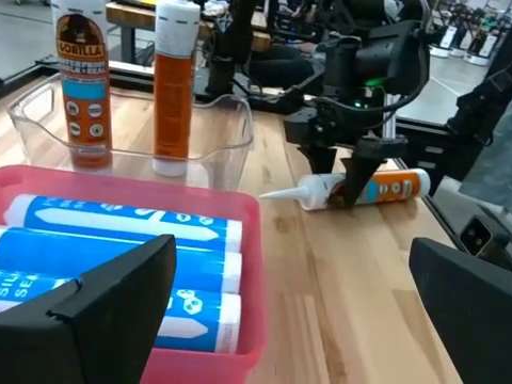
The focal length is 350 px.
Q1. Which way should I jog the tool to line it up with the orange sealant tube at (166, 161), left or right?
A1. Left

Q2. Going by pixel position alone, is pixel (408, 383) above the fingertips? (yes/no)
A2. No

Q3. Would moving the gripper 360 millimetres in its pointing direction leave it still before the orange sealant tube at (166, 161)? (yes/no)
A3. No

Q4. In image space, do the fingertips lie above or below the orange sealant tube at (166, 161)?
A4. Below

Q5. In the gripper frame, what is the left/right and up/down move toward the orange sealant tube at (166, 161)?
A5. Left: 122 millimetres, down: 38 millimetres

